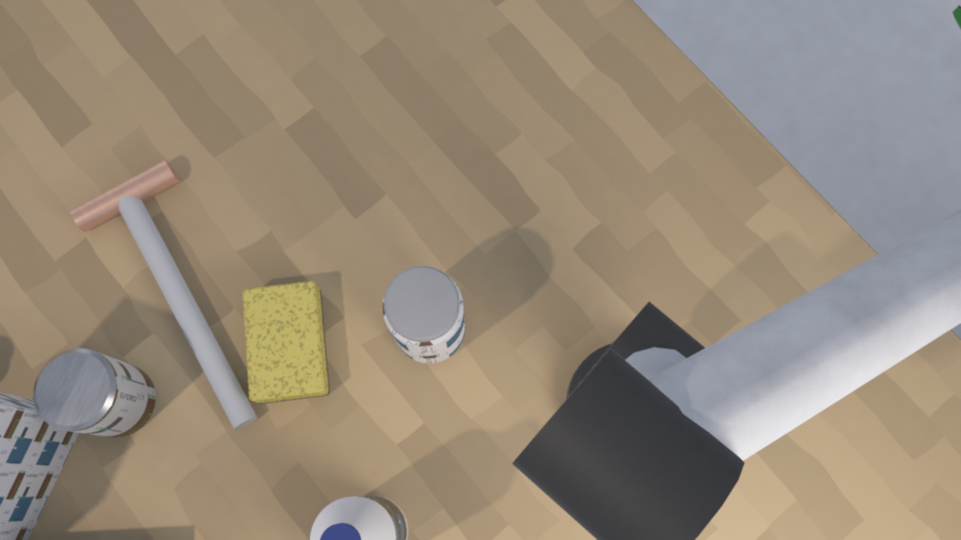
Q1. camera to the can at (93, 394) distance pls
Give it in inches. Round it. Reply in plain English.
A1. 32 inches, roughly.

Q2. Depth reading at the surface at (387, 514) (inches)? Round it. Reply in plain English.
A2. 29 inches or so.

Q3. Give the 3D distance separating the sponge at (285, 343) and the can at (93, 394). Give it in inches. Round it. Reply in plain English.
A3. It comes to 7 inches.

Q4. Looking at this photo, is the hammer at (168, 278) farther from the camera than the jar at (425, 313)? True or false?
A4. true

